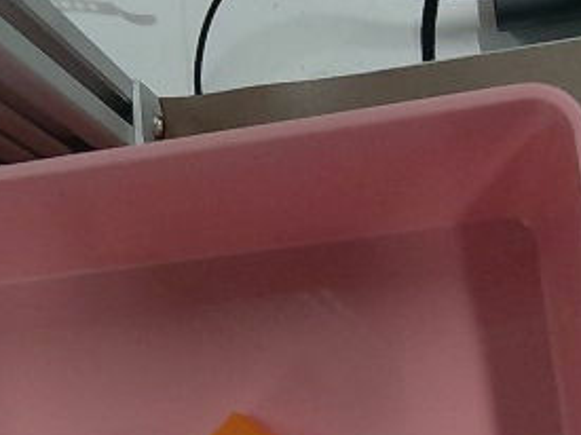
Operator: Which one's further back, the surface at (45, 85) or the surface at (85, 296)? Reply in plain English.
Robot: Depth comparison of the surface at (45, 85) and the surface at (85, 296): the farther is the surface at (85, 296).
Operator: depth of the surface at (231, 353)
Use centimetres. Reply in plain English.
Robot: The distance from the camera to the surface at (231, 353) is 34.6 centimetres.
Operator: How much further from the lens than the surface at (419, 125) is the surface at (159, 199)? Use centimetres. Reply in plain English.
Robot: Relative to the surface at (419, 125), the surface at (159, 199) is further back by 4.1 centimetres.
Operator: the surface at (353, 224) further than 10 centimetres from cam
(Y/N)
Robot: Y
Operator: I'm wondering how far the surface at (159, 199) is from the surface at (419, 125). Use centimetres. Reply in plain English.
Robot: The vector from the surface at (419, 125) to the surface at (159, 199) has a length of 8.5 centimetres.
